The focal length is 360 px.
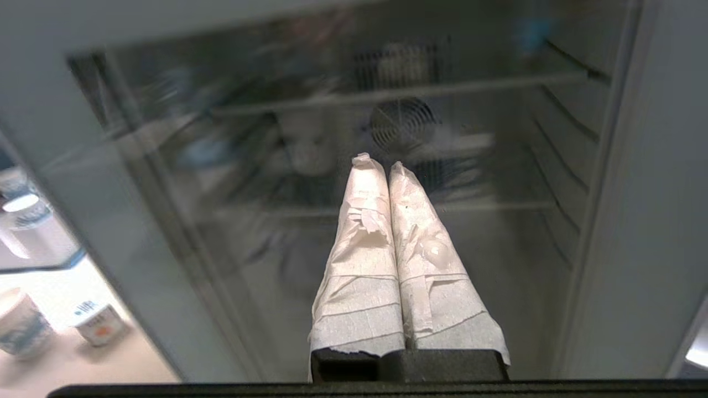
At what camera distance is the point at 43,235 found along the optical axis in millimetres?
705

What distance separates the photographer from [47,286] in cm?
68.5

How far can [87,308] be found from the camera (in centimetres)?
52.6

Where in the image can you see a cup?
[306,143]

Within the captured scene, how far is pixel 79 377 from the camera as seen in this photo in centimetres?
49.4
